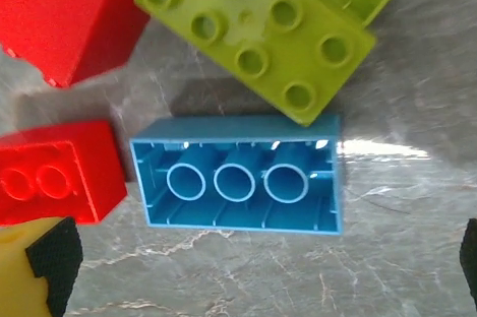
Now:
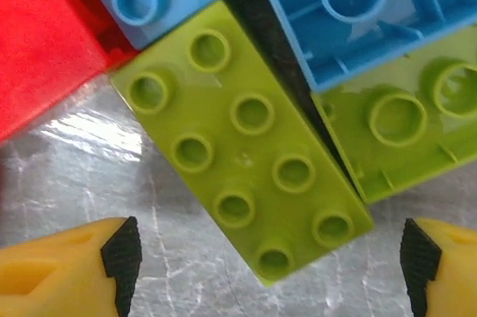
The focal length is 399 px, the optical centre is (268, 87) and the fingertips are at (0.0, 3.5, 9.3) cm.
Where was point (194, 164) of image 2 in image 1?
[210, 37]
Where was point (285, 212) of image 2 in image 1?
[293, 50]
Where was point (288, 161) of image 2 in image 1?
[277, 3]
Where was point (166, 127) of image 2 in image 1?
[179, 15]
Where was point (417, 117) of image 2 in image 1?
out of view
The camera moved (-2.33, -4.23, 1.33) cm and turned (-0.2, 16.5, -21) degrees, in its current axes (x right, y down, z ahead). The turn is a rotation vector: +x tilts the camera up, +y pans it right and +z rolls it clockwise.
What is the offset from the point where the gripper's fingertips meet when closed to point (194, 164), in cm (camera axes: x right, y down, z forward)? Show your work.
Same point in image 1: (210, 37)
Lens distortion: small
Without the rotation = (210, 37) rotated by (0.2, -16.5, 21) degrees = (112, -9)
Shift in y = -9 - 164 = -173 px
Pixels from centre = -9 - 87 = -96 px
Depth = (focal length * move down - pixels from centre * move ahead) / shift = (399 * (-4.23) - (-96) * 1.33) / (-173) = (-1687.77 - (-127.68)) / (-173) = -1560.09 / (-173) = 9.0 cm
Right of the camera = (x - centre x) * depth / focal length = (194 - 268) * 9.0 / 399 = -1.7 cm
Down from the camera = (y - centre y) * depth / focal length = (164 - 87) * 9.0 / 399 = 1.7 cm
Offset = (right, down, depth) - fingertips = (-1.7, 1.7, 9.0) - (0.0, 3.5, 9.3) = (-1.7, -1.8, -0.3) cm
Between the fingers? maybe
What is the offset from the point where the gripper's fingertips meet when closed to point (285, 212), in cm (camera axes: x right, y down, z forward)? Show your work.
Same point in image 1: (293, 50)
Lens distortion: small
Without the rotation = (293, 50) rotated by (0.2, -16.5, 21) degrees = (191, 38)
Shift in y = 38 - 212 = -174 px
Pixels from centre = 38 - 87 = -49 px
Depth = (focal length * move down - pixels from centre * move ahead) / shift = (399 * (-4.23) - (-49) * 1.33) / (-174) = (-1687.77 - (-65.17)) / (-174) = -1622.6 / (-174) = 9.3 cm
Right of the camera = (x - centre x) * depth / focal length = (285 - 268) * 9.3 / 399 = 0.4 cm
Down from the camera = (y - centre y) * depth / focal length = (212 - 87) * 9.3 / 399 = 2.9 cm
Offset = (right, down, depth) - fingertips = (0.4, 2.9, 9.3) - (0.0, 3.5, 9.3) = (0.4, -0.6, 0.0) cm
Between the fingers? yes
